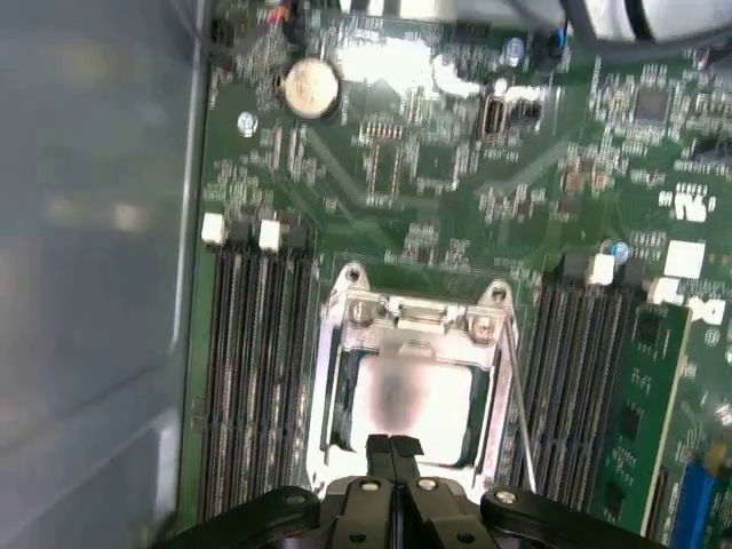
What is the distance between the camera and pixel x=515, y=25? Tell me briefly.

16.4cm from the camera.

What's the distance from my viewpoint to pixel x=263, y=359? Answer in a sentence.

It's roughly 18.2cm from the lens.

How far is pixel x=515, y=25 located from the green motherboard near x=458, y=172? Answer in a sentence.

It comes to 5.6cm.

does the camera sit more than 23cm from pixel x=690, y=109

No

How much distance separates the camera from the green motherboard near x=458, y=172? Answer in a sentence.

It's roughly 17.1cm from the lens.

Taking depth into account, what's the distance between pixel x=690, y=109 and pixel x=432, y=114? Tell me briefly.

Straight line: 9.3cm.

